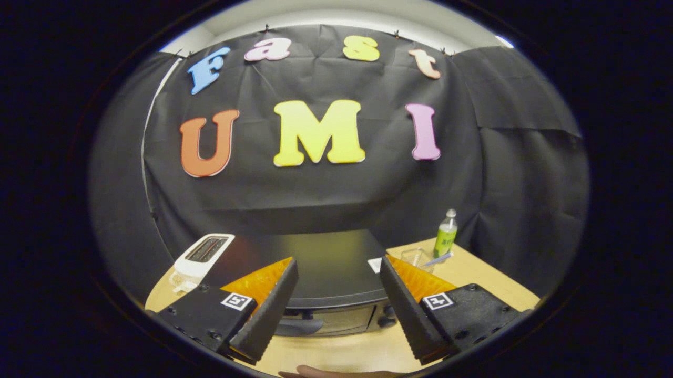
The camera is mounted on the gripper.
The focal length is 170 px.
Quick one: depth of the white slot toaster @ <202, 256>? Its depth is about 28.1 centimetres.
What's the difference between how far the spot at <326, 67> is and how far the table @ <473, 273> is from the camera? Around 18.7 centimetres deeper.
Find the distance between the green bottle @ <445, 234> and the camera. About 43.5 centimetres from the camera.
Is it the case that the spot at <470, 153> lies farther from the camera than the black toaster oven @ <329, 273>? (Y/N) Y.
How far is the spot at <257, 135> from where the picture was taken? Around 55.1 centimetres.
